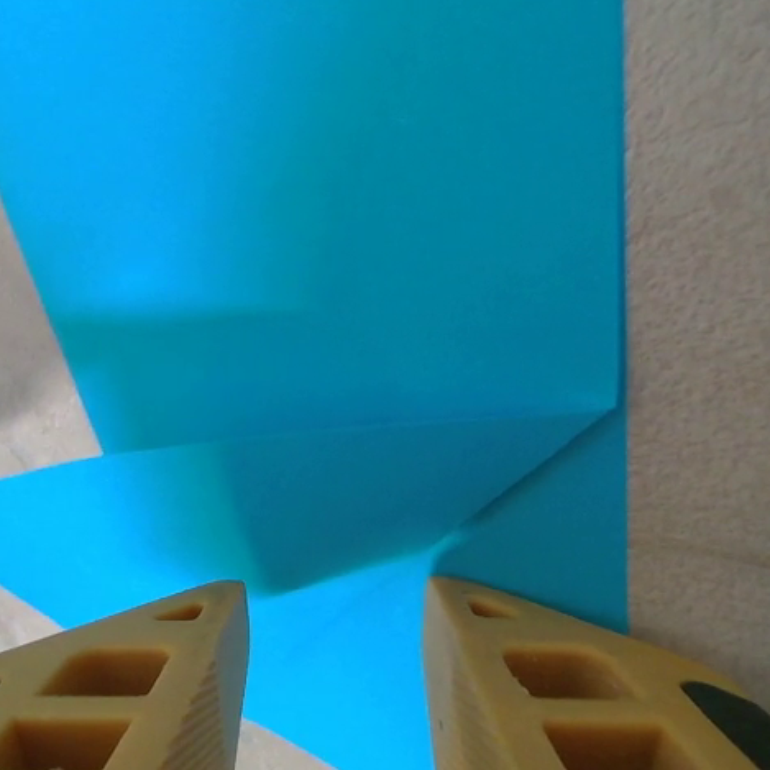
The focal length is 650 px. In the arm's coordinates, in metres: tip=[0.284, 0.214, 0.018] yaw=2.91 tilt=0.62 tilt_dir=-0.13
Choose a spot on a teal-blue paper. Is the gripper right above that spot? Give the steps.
Teal-blue paper: pixel (317, 215)
Going straight down, the gripper lands at: (366, 577)
Gap right in the image ≈ -0.007 m
Gap up in the image ≈ 0.055 m
Image right, in the arm's axes = (cos(yaw), sin(yaw)) = (cos(2.91), sin(2.91)) = (-0.973, 0.230)
Image up, in the arm's axes = (-sin(yaw), cos(yaw)) = (-0.230, -0.973)
Move = gap right * image right + gap up * image up = -0.007 * (-0.973, 0.230) + 0.055 * (-0.230, -0.973) = (-0.006, -0.055) m
Target = tip + move = (0.284, 0.214) + (-0.006, -0.055) = (0.278, 0.159) m
Distance to move = sqrt((-0.006)^2 + (-0.055)^2) = 0.055 m
Lined up (within 0.02 m)? 0.055 >= 0.02, so no
